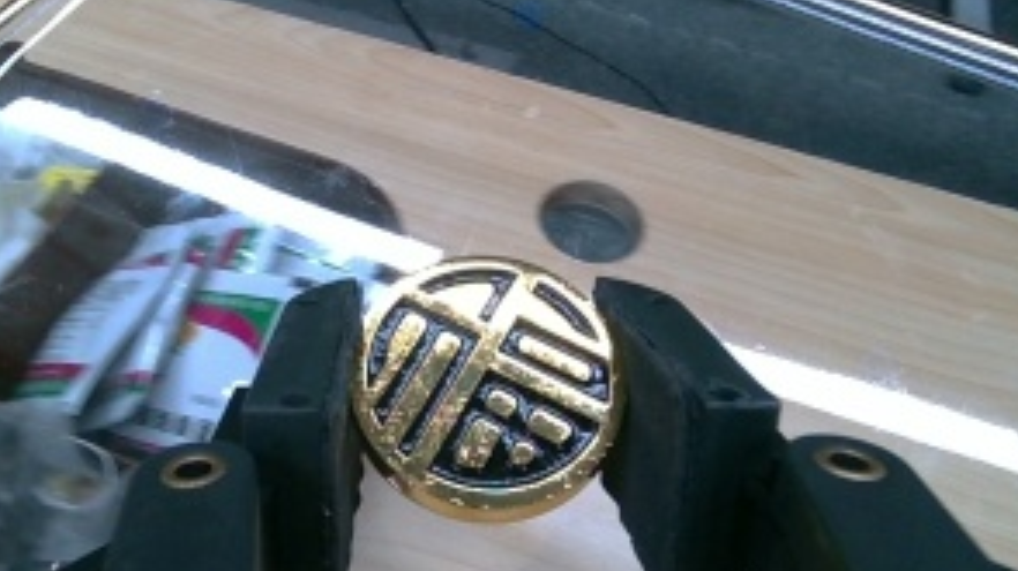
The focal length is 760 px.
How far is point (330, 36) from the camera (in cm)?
42.0
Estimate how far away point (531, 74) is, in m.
1.38
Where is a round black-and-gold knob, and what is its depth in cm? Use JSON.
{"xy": [486, 375], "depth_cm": 8.7}
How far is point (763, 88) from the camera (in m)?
1.38
